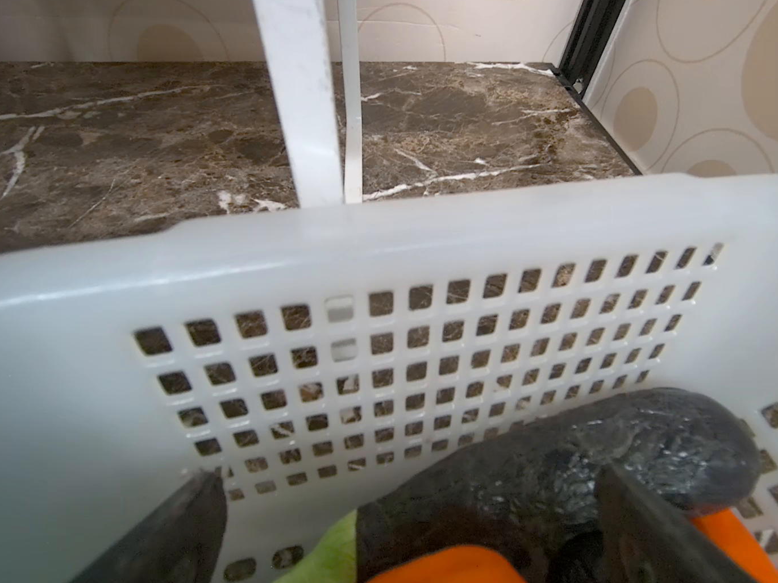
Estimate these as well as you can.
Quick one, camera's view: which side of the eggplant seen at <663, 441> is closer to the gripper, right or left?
left
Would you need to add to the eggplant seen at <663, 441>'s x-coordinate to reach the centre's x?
no
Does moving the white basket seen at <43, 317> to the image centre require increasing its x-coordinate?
yes
